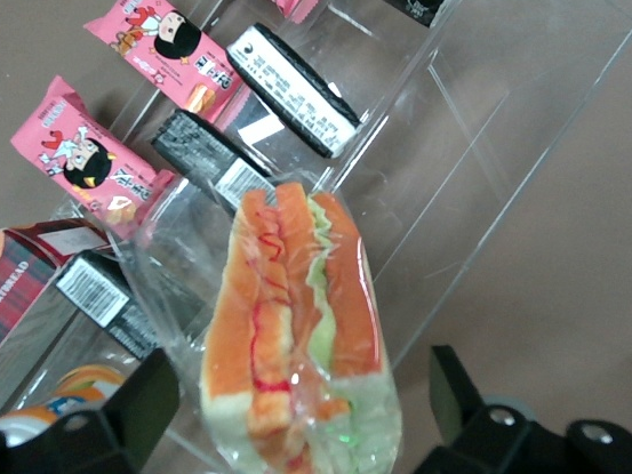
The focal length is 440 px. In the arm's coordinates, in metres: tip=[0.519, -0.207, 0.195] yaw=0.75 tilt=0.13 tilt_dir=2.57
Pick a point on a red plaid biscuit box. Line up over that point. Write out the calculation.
Red plaid biscuit box: pixel (8, 331)
Going straight down, the gripper lands at: (307, 351)
Gap right in the image ~ -0.181 m
Gap up in the image ~ -0.018 m, ignoring height (the point only appears above the landing spot because of the viewpoint)
Image right, in the arm's axes = (cos(yaw), sin(yaw)) = (cos(0.75), sin(0.75)) = (0.732, 0.682)
Image up, in the arm's axes = (-sin(yaw), cos(yaw)) = (-0.682, 0.732)
Move = gap right * image right + gap up * image up = -0.181 * (0.732, 0.682) + (-0.018) * (-0.682, 0.732) = (-0.120, -0.137) m
Target = tip + move = (0.519, -0.207) + (-0.120, -0.137) = (0.399, -0.344) m
Distance to move = sqrt((-0.120)**2 + (-0.137)**2) = 0.182 m
Lined up to begin with (within 0.02 m)? 0.182 >= 0.02, so no
